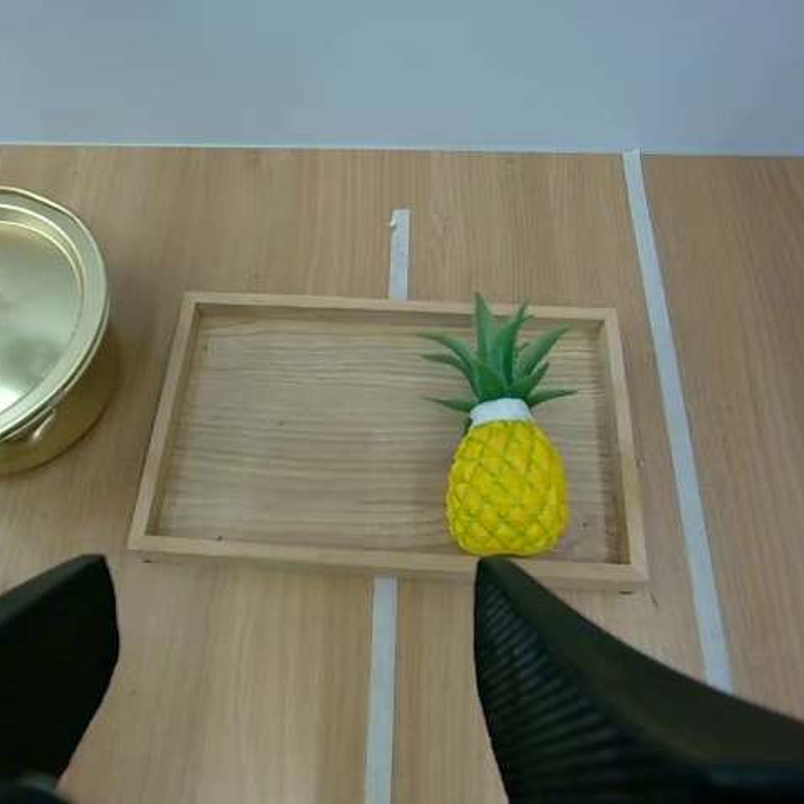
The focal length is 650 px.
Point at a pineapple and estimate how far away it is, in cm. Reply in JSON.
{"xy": [506, 501], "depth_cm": 29.2}
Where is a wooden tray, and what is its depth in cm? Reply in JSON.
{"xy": [302, 451], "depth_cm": 36.6}
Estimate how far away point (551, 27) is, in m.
0.38
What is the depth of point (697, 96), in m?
0.42
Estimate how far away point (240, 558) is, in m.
0.33
